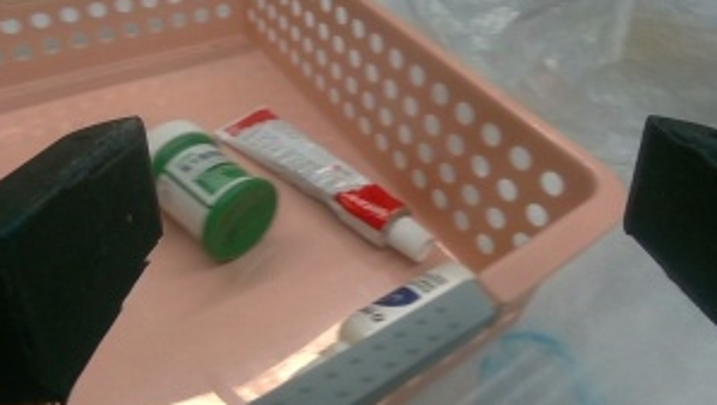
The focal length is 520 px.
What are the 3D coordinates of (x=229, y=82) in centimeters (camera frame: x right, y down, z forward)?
(-7.9, -7.4, 31.7)

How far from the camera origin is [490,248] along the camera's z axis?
0.704 ft

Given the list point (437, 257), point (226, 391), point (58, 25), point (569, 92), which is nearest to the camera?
point (226, 391)

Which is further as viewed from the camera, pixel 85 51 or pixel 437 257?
pixel 85 51

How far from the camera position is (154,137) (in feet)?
0.72

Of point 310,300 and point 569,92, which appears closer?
point 310,300

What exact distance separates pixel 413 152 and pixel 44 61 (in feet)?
0.73

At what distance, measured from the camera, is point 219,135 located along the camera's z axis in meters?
0.28

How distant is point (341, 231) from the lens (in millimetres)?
243

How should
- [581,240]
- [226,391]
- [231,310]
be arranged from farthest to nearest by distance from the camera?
1. [231,310]
2. [226,391]
3. [581,240]

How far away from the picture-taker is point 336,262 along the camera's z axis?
0.757 feet

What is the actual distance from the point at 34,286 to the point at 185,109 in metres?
0.25

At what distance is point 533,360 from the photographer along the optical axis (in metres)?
0.21

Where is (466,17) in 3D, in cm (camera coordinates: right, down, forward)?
(8.0, -13.7, 37.8)

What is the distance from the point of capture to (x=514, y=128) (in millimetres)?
183

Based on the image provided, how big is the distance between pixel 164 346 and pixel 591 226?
0.15m

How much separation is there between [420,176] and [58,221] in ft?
0.61

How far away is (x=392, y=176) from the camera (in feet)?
0.85

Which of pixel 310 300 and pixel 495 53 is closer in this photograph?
pixel 310 300

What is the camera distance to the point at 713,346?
8.49 inches

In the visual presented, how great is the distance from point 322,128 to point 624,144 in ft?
0.58

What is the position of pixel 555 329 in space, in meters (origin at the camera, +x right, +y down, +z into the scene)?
(0.082, 0.053, 0.217)

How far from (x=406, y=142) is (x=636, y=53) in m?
0.24
